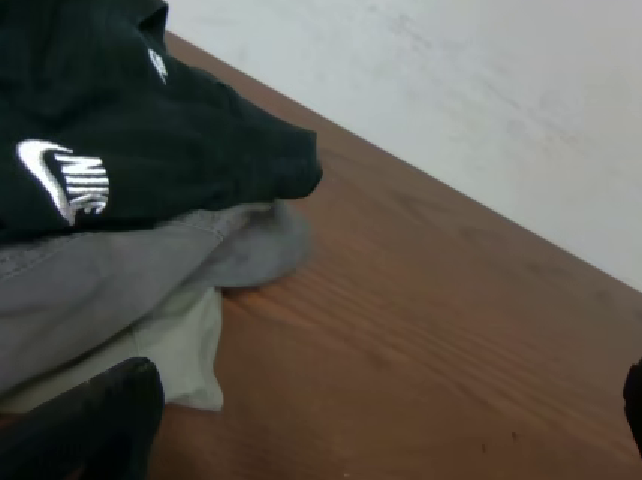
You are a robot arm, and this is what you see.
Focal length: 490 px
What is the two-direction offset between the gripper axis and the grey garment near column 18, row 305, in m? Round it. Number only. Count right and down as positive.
-0.13, 0.03
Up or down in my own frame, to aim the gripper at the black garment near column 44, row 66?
up
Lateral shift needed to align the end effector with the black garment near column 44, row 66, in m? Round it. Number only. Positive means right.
-0.15
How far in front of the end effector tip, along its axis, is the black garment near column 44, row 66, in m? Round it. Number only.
0.15
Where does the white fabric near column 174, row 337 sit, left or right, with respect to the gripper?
left
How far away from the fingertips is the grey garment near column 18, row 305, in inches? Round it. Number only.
6
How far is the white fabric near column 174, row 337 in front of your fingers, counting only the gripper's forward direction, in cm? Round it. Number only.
11
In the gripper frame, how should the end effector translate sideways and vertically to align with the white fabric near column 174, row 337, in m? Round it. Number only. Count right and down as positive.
-0.10, 0.08
